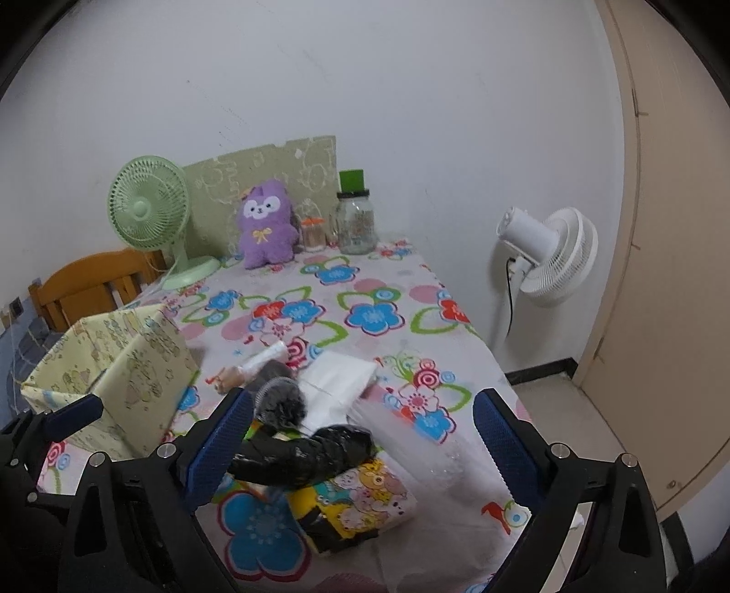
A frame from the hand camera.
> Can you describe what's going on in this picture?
A table with a bright floral cover stands against a plain pale wall, with a green fan, a purple plush toy and a glass jar towards the back. Nearer the camera are a patterned open box and a loose pile of items, including a dark crumpled bundle and a colourful cartoon-printed packet. A white fan stands to the right near a door, and black gripper fingers with blue pads reach in from the bottom.
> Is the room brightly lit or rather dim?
The room looks rather dim, with soft, even light.
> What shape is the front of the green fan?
The front of the green fan is round.
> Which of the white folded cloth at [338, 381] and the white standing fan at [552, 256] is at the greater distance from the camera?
Comparing how far the white folded cloth at [338, 381] and the white standing fan at [552, 256] are from the camera, the farther is the white standing fan.
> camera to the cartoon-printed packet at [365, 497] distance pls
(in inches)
From the viewpoint of this photo, the cartoon-printed packet at [365, 497] is 6.1 inches away.
